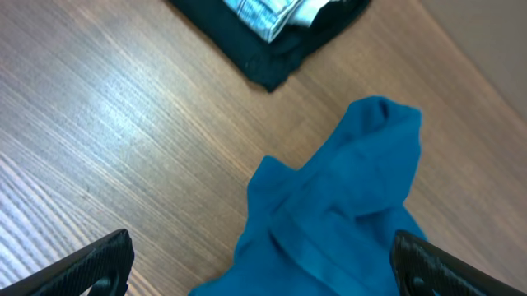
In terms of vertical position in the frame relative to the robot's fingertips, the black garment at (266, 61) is further up.
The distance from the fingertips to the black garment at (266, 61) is 9 inches.
